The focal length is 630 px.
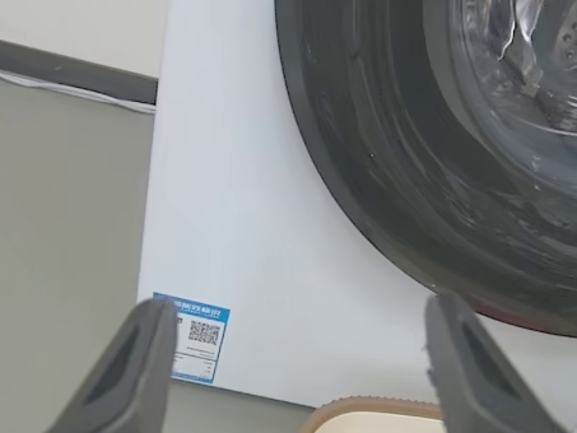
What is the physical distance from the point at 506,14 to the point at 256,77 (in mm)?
159

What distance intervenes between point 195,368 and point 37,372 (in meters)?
0.155

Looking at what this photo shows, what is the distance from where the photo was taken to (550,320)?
0.443 m

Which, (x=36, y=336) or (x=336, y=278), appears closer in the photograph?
(x=336, y=278)

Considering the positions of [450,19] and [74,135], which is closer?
[450,19]

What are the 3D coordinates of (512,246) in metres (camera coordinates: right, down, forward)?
(0.152, 0.020, 0.413)

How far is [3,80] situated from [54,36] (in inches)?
4.68

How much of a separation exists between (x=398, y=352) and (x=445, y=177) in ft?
0.661

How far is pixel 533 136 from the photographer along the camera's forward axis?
407 mm

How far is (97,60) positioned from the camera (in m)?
0.935

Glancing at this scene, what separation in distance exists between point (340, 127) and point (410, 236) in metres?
0.093

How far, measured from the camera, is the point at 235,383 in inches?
22.99

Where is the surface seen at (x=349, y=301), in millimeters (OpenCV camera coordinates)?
(49, 69, 501)

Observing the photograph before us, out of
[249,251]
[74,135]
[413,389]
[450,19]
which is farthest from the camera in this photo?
[74,135]

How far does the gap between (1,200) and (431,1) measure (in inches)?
23.86

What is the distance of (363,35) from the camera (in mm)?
344

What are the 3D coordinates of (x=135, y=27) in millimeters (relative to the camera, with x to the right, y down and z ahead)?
(-220, -272, 893)

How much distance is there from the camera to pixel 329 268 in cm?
47.9

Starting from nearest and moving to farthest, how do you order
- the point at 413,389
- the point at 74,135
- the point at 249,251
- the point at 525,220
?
1. the point at 525,220
2. the point at 249,251
3. the point at 413,389
4. the point at 74,135

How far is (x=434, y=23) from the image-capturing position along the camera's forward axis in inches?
13.97

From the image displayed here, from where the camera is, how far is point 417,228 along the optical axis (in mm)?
409

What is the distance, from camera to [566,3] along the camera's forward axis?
37.5 centimetres

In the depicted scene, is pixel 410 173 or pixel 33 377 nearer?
pixel 410 173
